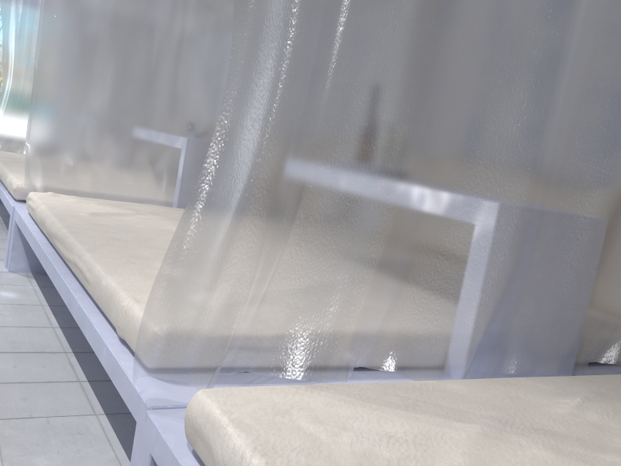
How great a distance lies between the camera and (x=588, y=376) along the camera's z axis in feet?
4.89

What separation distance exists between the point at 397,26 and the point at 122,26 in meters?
2.22

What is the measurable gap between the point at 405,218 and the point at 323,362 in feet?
1.09

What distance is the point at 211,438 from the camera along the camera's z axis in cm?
91

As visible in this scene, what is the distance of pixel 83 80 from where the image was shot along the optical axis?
3.05 metres

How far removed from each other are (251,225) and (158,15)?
7.82 feet

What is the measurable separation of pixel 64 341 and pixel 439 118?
1.56 meters

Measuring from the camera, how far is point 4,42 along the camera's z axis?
15.9 ft

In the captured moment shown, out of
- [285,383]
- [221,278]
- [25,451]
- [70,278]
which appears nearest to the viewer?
[221,278]

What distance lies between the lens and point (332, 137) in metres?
1.23

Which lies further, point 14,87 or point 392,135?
point 14,87

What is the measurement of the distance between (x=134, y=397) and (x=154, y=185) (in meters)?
2.21

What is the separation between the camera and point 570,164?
162 cm

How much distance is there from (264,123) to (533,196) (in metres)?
0.67

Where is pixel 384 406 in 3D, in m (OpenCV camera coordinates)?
(0.12, 0.29, 1.07)

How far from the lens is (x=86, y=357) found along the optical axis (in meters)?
2.12

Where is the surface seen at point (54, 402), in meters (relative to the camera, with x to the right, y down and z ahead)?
(-0.70, 0.46, 1.75)

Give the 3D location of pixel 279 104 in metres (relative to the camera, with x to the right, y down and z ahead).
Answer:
(-0.05, -0.22, 1.10)

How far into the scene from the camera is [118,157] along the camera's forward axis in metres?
3.19

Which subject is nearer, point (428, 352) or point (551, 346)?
point (428, 352)

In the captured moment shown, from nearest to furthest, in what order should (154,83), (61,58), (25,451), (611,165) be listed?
1. (25,451)
2. (611,165)
3. (61,58)
4. (154,83)

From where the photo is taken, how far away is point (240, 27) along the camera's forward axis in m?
1.15

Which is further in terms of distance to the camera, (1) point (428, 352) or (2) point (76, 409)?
(2) point (76, 409)
